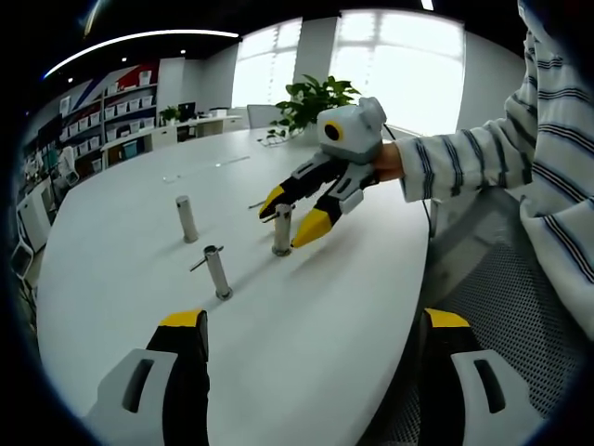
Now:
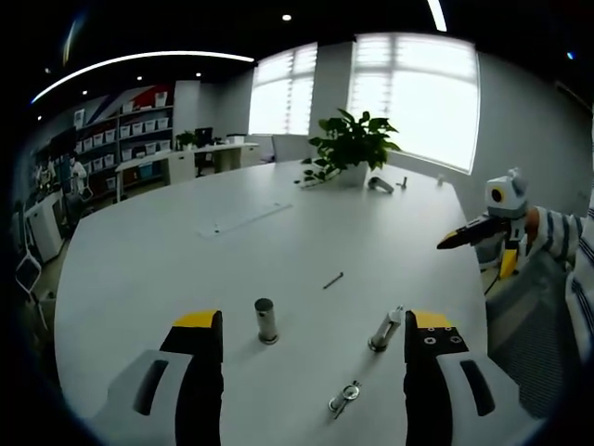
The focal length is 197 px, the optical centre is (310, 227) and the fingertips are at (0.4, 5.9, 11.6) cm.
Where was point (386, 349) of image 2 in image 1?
[290, 254]
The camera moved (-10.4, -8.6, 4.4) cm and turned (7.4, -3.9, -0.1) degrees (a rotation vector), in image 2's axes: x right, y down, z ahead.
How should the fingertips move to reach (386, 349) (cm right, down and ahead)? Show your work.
Same point in image 1: (290, 254)
Lens distortion: too large to triangulate
Depth ≈ 20.2 cm
Right of the camera ≈ 9.7 cm
Down from the camera ≈ 15.6 cm
From the fingertips = (right, down, depth) − fingertips = (9.7, 15.6, 20.2) − (0.4, 5.9, 11.6) = (9.3, 9.7, 8.6) cm
Between the fingers? no
